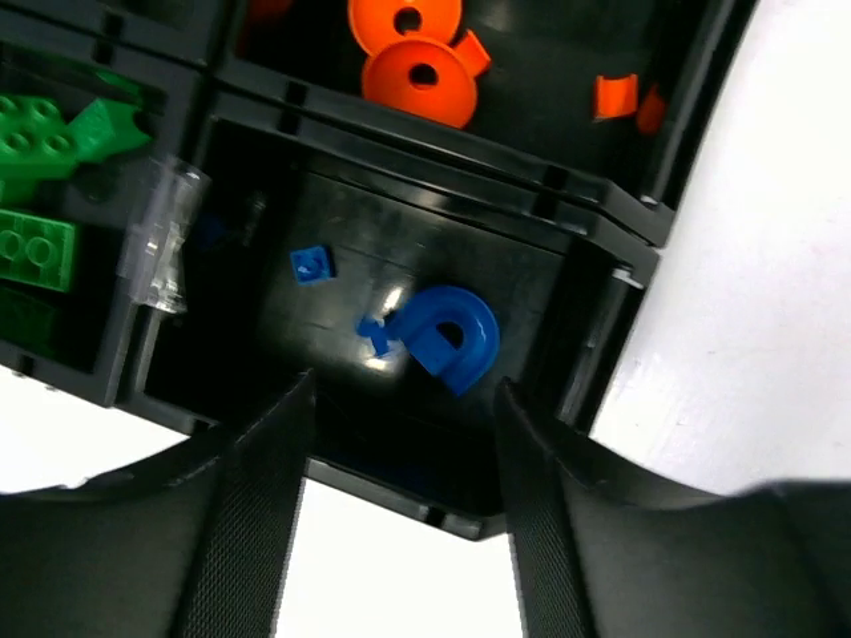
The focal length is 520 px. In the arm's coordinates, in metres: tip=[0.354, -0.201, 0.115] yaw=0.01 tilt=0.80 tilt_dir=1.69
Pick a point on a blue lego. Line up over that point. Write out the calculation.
Blue lego: pixel (462, 364)
Where the gripper would land: (433, 345)
Gap right in the image ≈ 0.013 m
Gap up in the image ≈ -0.009 m
Image right, in the arm's axes = (cos(yaw), sin(yaw)) = (cos(0.01), sin(0.01)) = (1.000, 0.010)
Image up, in the arm's axes = (-sin(yaw), cos(yaw)) = (-0.010, 1.000)
Move = gap right · image right + gap up · image up = 0.013 · (1.000, 0.010) + (-0.009) · (-0.010, 1.000) = (0.013, -0.009) m
Target = tip + move = (0.354, -0.201) + (0.013, -0.009) = (0.367, -0.210) m
Distance to move = √(0.013² + (-0.009)²) = 0.016 m
Lined up before the move (within 0.02 m)? 0.016 < 0.02, so yes
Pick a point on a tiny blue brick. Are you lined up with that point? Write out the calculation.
Tiny blue brick: pixel (311, 262)
Where the gripper would land: (433, 345)
Gap right in the image ≈ -0.059 m
Gap up in the image ≈ 0.037 m
Image right, in the arm's axes = (cos(yaw), sin(yaw)) = (cos(0.01), sin(0.01)) = (1.000, 0.010)
Image up, in the arm's axes = (-sin(yaw), cos(yaw)) = (-0.010, 1.000)
Move = gap right · image right + gap up · image up = -0.059 · (1.000, 0.010) + 0.037 · (-0.010, 1.000) = (-0.059, 0.036) m
Target = tip + move = (0.354, -0.201) + (-0.059, 0.036) = (0.295, -0.165) m
Distance to move = √((-0.059)² + 0.036²) = 0.069 m
Lined up (within 0.02 m)? 0.069 ≥ 0.02, so no
